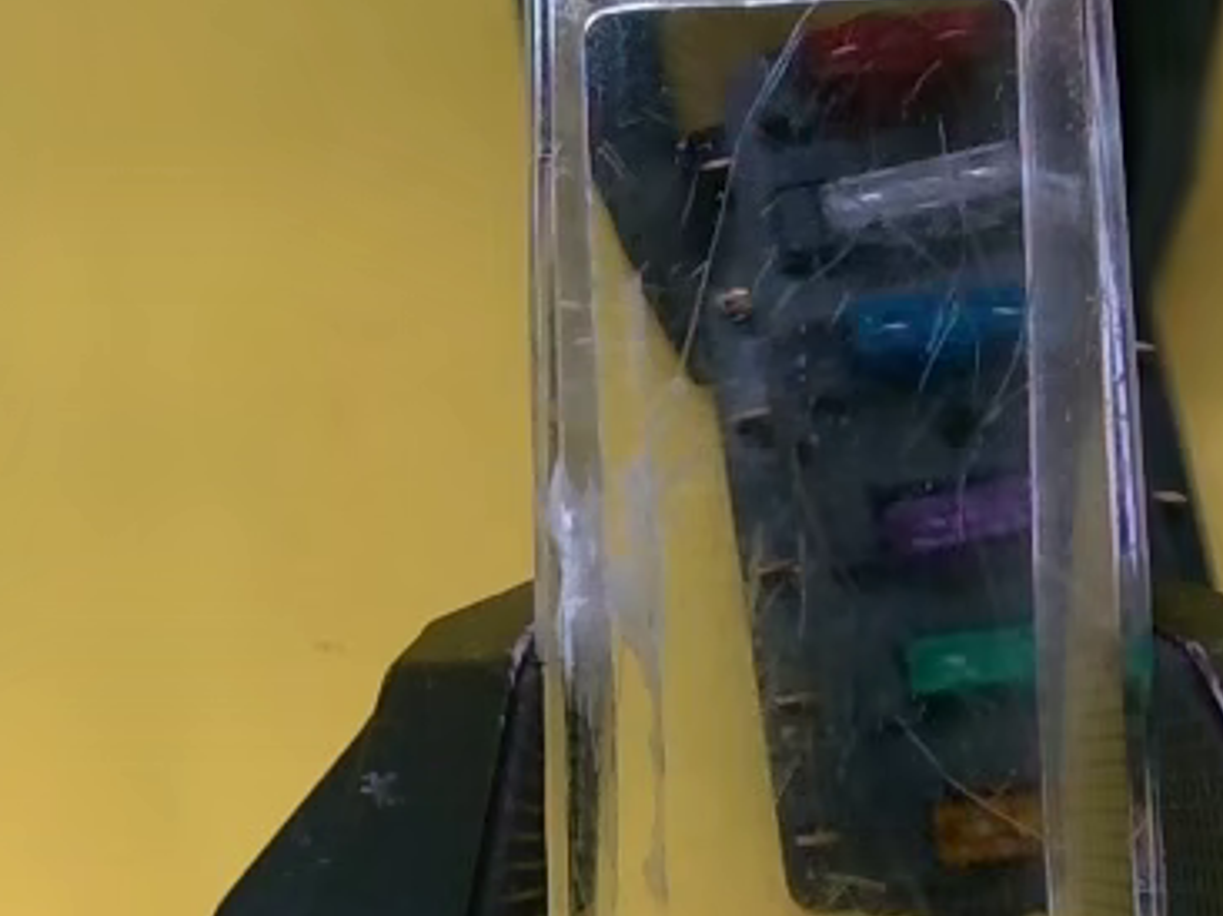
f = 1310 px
how big is the blue fuse located at (933, 332) lengthwise
Reply in plain English.

0.5 inches or so.

In this picture, how far from the camera is the blue fuse located at (933, 332)? Reply in plain English.

4.0 inches, roughly.

Checking: how far is the blue fuse located at (933, 332) from the green fuse located at (970, 660)? Reply in plain English.

1.0 inches or so.

